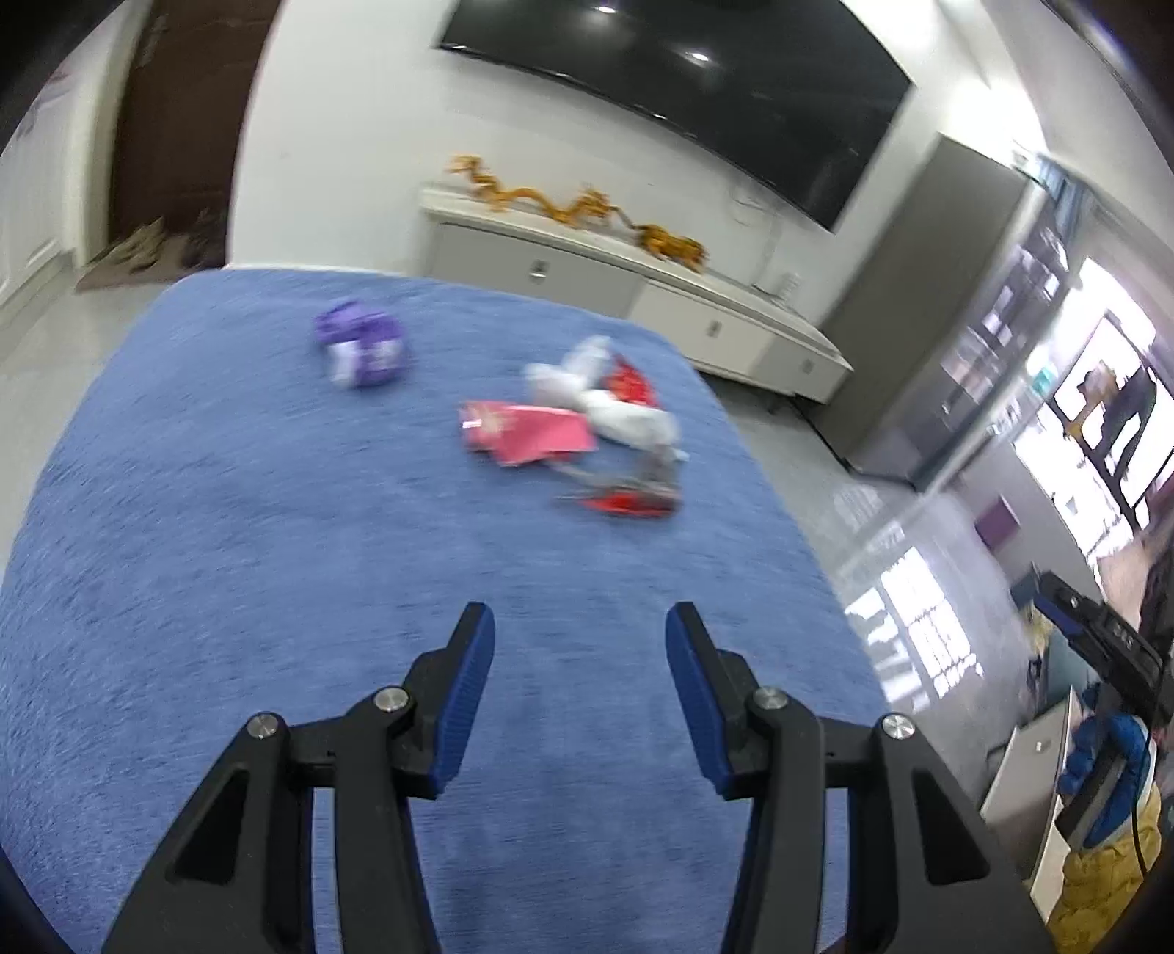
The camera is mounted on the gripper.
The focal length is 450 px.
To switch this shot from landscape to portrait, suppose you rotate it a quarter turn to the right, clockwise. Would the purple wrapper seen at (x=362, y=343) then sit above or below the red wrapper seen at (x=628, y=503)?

Above

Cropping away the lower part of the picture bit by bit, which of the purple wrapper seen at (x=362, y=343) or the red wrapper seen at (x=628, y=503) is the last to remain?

The purple wrapper

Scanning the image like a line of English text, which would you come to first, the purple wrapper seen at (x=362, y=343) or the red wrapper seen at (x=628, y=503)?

The purple wrapper

